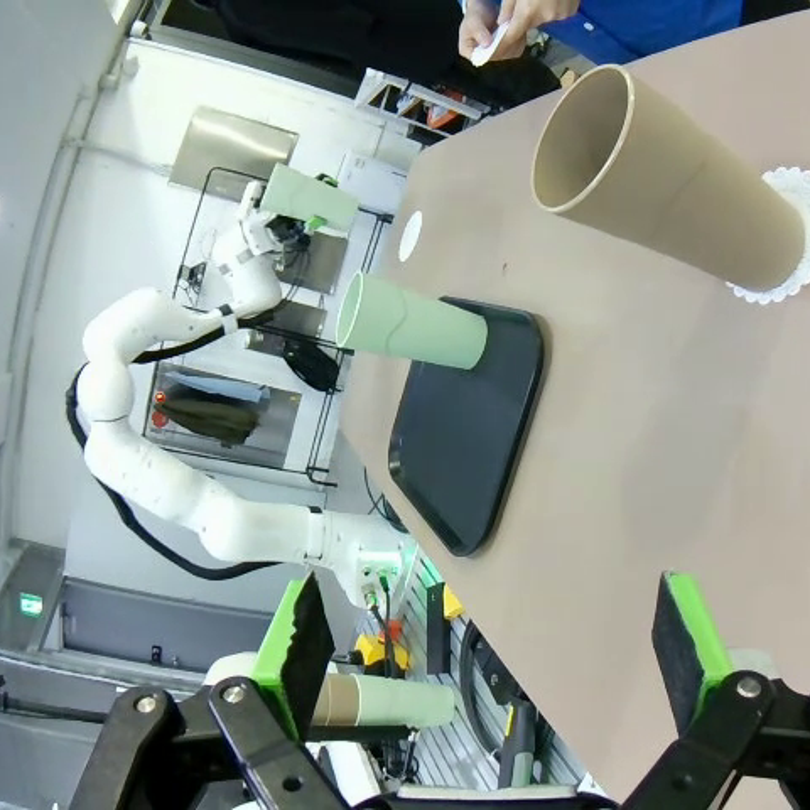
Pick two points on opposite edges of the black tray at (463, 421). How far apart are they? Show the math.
Real size ≈ 26.4 cm
Edge pixels: (429, 523), (497, 306)
Size in pixels = √((497 − 429)² + (523 − 306)²) = 227 px
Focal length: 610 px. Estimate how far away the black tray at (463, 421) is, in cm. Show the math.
Distance = focal length × real size / size in pixels = 610 × 26.4 / 227 = 70.9 cm
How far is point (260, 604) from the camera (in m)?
4.50
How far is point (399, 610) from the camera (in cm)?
110.7
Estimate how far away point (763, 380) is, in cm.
34.9
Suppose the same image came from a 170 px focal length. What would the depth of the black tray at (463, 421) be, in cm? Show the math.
Distance = focal length × real size / size in pixels = 170 × 26.4 / 227 = 19.8 cm
